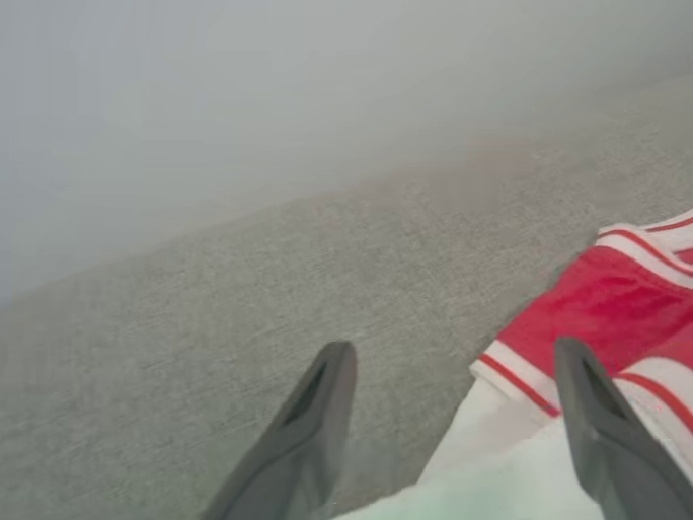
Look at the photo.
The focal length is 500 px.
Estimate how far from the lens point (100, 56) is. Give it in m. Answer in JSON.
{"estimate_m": 0.349}
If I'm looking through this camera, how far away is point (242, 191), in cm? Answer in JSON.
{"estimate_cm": 44.6}
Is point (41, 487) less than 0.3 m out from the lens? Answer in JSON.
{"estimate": true}
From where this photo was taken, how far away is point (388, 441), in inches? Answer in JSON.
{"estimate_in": 7.0}
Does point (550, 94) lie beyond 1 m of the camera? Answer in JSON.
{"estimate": false}
